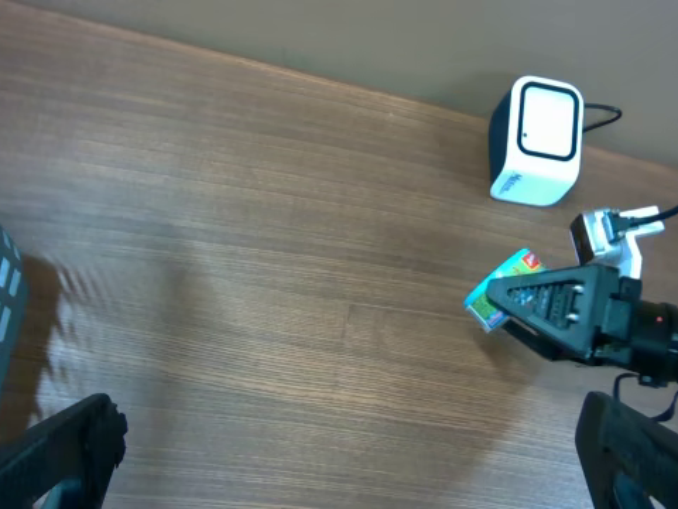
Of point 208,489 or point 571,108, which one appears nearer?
point 208,489

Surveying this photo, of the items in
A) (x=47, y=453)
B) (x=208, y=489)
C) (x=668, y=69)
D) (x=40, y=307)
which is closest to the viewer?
(x=47, y=453)

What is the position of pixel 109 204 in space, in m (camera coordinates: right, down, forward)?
(-0.227, -0.050, 0.458)

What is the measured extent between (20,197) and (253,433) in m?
0.32

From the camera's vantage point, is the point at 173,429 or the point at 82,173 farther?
the point at 82,173

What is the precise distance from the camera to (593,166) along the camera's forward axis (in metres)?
0.59

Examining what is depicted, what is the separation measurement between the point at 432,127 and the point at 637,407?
38.6 centimetres

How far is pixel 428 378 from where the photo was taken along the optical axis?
1.454 ft

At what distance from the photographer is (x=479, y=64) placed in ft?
1.75

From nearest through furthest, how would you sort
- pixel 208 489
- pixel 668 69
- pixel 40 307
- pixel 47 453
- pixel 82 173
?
pixel 47 453 → pixel 208 489 → pixel 40 307 → pixel 82 173 → pixel 668 69

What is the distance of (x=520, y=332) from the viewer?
1.322 feet

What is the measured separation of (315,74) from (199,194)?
0.22 metres

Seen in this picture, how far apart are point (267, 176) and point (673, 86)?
1.574 ft

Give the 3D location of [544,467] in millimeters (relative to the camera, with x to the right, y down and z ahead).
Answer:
(196, 203, 429)

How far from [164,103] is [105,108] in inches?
2.41

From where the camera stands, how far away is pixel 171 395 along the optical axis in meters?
0.40

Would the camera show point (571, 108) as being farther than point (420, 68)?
No

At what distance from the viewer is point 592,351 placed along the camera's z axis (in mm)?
315

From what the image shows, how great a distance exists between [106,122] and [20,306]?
213 mm

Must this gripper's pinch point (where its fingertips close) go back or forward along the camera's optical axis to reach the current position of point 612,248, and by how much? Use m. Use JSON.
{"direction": "forward", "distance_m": 0.259}

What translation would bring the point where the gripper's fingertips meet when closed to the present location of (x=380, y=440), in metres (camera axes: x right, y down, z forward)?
(0.037, 0.135, 0.319)

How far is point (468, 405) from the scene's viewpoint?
0.44 metres

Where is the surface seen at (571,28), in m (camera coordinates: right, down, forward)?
(0.246, -0.239, 0.475)

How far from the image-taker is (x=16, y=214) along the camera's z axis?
0.44 metres

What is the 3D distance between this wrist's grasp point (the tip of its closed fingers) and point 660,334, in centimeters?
31.2

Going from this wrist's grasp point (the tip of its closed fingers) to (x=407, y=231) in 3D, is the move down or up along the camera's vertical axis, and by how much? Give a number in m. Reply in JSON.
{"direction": "up", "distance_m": 0.059}

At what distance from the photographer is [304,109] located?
543mm
